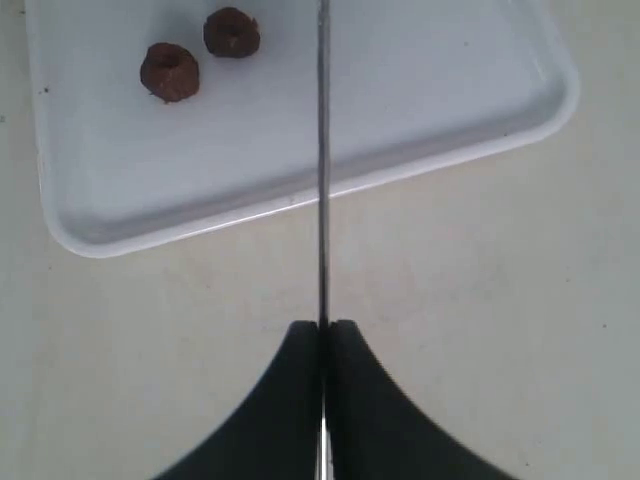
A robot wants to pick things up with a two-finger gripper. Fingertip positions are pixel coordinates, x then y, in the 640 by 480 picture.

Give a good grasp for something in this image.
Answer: [[124, 58], [231, 105]]

